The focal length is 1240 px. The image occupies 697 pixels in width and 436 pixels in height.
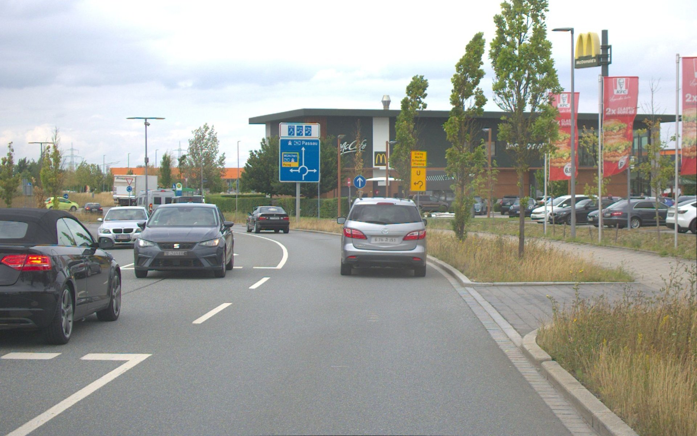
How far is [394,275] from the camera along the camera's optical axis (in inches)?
1020

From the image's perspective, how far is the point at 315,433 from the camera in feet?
26.8

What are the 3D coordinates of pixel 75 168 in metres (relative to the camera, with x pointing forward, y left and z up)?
(65.95, 14.35, 2.40)

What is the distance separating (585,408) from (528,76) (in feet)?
58.8

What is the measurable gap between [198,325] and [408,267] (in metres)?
10.3

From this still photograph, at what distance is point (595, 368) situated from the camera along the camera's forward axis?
34.6 ft

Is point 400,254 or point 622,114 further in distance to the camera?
point 622,114

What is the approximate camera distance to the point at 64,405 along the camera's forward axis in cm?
912

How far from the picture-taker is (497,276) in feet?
80.3

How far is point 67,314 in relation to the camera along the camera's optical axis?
12540mm

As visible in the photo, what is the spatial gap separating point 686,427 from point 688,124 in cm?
3591

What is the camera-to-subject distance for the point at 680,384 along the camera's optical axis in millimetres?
8497

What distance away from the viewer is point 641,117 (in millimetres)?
49153

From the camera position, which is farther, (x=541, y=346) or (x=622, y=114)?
(x=622, y=114)

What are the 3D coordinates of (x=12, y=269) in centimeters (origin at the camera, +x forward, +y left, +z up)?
(1219, 327, -54)

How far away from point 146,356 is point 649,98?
39.9m

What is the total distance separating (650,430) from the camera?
25.8ft

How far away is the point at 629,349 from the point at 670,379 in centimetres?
311

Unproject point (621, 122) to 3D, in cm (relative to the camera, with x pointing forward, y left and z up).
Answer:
(4927, -1090, 357)

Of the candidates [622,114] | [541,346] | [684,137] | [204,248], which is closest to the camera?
[541,346]

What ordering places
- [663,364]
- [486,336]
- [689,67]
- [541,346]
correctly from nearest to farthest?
1. [663,364]
2. [541,346]
3. [486,336]
4. [689,67]

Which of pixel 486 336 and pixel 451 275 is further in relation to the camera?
pixel 451 275

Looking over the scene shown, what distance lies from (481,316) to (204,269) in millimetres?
7977
